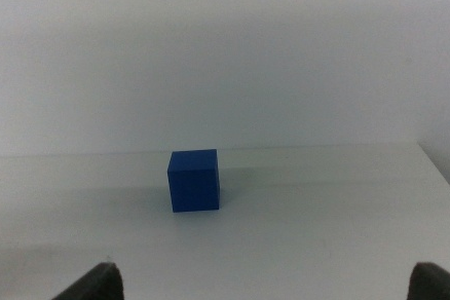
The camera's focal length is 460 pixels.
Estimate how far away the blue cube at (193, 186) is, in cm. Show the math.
True span ≈ 6.6 cm
Opposite edges: (191, 151), (195, 211)
Apparent span = sqrt((195 - 191)^2 + (211 - 151)^2) = 60 px
Distance = focal length * true span / apparent span = 460 * 6.6 / 60 = 50.6 cm
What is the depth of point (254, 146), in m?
0.668
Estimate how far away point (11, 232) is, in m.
0.481
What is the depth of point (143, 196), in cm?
54.5
